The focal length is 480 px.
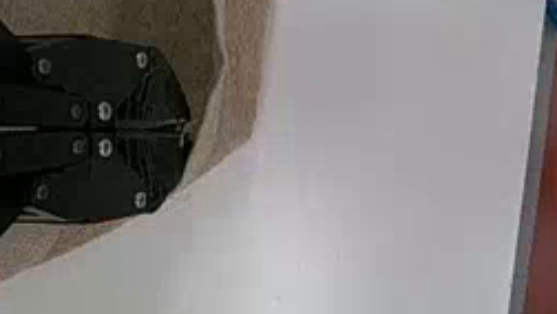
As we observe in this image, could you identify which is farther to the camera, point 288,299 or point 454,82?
point 454,82

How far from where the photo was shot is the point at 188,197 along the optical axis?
0.821ft

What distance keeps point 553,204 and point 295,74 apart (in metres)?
2.001

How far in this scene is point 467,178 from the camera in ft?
1.166

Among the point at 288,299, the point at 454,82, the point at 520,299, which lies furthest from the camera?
the point at 520,299

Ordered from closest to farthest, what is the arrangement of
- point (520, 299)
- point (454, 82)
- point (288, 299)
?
1. point (288, 299)
2. point (454, 82)
3. point (520, 299)

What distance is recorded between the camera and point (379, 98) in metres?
0.308

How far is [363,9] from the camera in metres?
0.296

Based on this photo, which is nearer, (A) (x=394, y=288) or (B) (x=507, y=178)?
(A) (x=394, y=288)

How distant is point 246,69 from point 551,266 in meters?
2.103

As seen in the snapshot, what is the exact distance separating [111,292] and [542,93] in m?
1.956

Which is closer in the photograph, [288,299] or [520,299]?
[288,299]

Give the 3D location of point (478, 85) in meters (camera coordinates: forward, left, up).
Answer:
(0.356, -0.157, 0.056)

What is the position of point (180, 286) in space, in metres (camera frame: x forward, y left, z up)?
(0.252, 0.047, -0.064)

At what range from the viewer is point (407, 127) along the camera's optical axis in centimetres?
32.1

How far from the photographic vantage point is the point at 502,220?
0.381 metres

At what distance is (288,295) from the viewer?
0.283m

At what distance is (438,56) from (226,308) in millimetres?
219

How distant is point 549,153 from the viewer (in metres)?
1.850

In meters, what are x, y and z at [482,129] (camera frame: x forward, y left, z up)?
(0.361, -0.162, 0.022)

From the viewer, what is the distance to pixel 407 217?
32.7cm

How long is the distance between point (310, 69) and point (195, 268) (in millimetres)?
125

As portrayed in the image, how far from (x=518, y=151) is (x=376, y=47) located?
0.177 metres
